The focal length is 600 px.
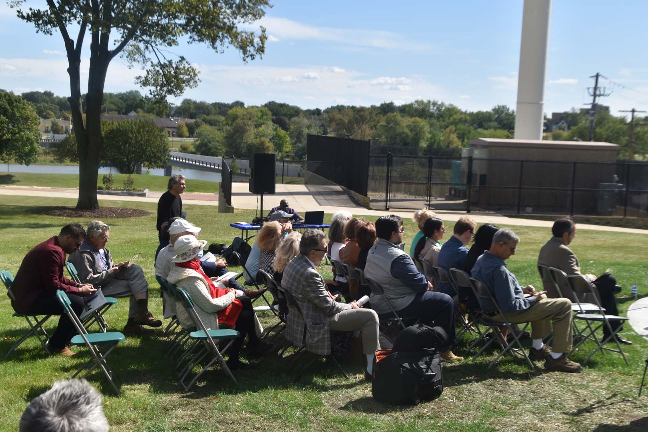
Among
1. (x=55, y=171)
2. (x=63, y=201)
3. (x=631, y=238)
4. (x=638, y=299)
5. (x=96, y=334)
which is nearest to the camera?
(x=96, y=334)

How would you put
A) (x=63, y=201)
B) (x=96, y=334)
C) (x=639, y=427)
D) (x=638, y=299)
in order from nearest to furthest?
(x=639, y=427), (x=96, y=334), (x=638, y=299), (x=63, y=201)

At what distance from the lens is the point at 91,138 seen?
68.5ft

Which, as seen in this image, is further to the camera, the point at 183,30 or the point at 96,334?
the point at 183,30

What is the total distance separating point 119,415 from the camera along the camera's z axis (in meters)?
4.58

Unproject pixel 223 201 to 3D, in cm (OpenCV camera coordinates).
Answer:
(-379, -56, 2245)

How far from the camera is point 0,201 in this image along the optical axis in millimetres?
24781

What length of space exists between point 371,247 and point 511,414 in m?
2.23

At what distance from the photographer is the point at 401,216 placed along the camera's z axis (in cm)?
2162

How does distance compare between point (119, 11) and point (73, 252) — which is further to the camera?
point (119, 11)

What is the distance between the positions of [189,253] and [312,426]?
2.00m

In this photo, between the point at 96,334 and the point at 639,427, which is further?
the point at 96,334

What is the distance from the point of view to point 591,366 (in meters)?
5.88

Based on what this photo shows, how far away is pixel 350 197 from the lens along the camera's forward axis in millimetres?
26859

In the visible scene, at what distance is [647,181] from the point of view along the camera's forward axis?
76.3 feet

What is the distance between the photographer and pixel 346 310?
5.69 metres

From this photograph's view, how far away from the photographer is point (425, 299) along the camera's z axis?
19.4 ft

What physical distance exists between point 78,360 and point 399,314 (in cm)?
317

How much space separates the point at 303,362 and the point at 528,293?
2.47 m

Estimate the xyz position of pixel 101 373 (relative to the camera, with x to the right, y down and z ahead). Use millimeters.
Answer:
(-2049, 1451, 5512)

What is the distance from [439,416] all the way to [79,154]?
19660 mm

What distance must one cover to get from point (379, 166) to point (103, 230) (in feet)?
65.4

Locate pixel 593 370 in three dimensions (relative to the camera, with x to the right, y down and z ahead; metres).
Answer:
(2.59, 1.49, 5.75)
